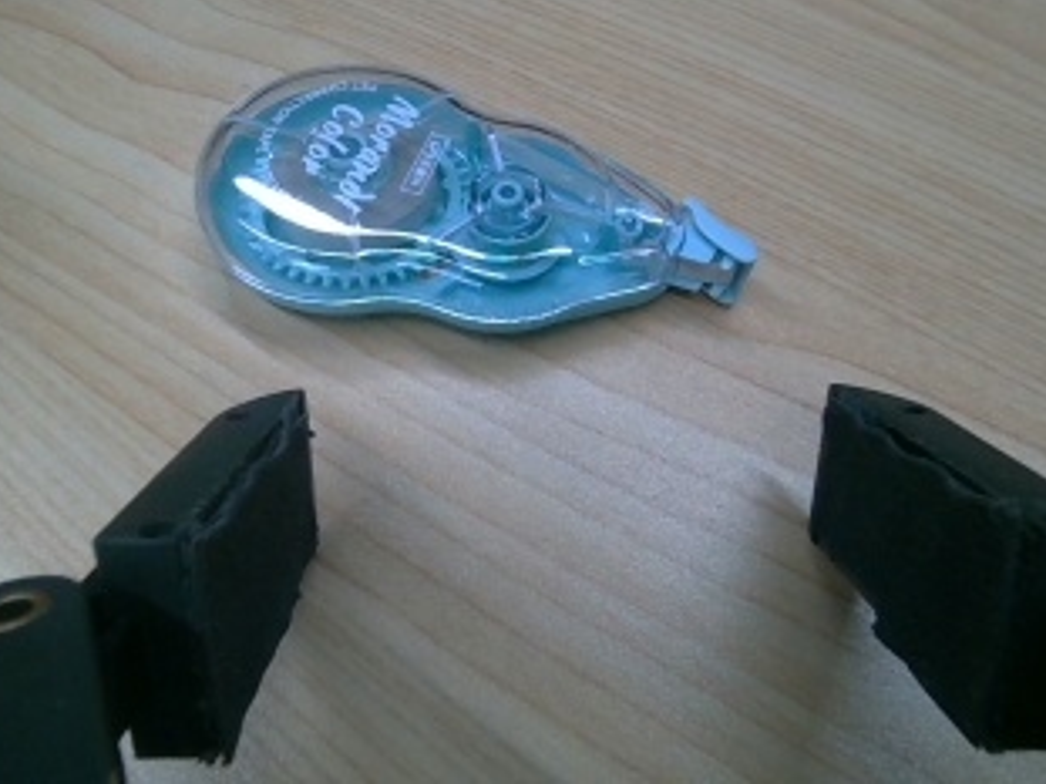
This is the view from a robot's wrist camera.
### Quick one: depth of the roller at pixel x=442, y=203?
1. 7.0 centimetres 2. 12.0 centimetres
2

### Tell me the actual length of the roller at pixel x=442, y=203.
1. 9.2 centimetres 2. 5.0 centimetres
1

